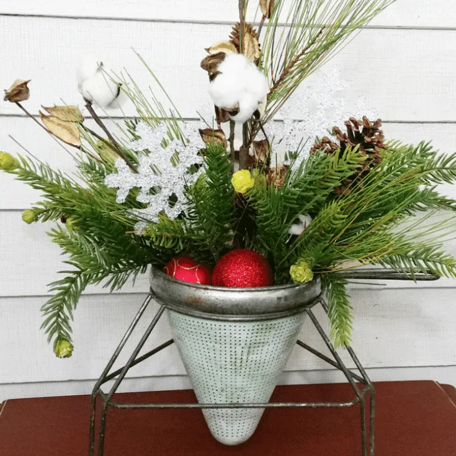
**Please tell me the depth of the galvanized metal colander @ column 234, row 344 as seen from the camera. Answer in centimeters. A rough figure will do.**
87 centimeters

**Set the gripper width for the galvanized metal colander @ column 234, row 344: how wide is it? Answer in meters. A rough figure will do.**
0.18 meters

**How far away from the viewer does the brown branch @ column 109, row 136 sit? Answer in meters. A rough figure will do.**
0.87 meters

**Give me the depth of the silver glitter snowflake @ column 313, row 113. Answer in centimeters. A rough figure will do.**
88 centimeters

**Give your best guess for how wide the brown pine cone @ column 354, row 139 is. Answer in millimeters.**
63 millimeters

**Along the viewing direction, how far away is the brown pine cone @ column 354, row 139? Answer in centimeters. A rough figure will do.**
85 centimeters

